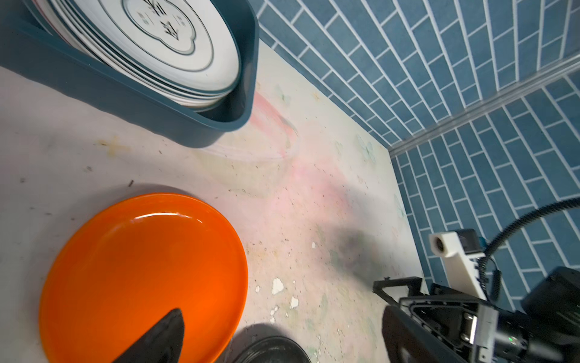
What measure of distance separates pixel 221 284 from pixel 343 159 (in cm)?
41.5

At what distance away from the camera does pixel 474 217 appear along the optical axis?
0.651 metres

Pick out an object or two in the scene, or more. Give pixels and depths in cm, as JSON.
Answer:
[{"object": "orange plate", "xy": [141, 267], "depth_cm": 17.4}]

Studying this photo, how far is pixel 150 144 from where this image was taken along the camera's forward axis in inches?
8.50

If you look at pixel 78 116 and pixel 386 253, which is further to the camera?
pixel 386 253

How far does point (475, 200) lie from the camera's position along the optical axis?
65.8cm

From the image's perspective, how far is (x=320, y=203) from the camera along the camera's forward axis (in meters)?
0.390

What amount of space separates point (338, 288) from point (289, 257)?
4.72 inches

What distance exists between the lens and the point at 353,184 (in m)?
0.516

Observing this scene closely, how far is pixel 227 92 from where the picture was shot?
252 millimetres

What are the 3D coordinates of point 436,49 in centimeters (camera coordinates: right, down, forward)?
(38.8, -34.7, 50.9)

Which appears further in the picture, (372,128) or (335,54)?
(372,128)

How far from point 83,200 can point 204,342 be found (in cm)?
15.1

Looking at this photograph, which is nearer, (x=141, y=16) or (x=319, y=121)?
(x=141, y=16)

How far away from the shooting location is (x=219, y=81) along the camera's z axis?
25.5cm

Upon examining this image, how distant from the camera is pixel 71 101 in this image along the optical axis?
0.182 metres

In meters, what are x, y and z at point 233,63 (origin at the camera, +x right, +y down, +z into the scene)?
(-0.067, -0.172, 0.278)

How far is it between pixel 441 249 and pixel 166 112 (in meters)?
0.353
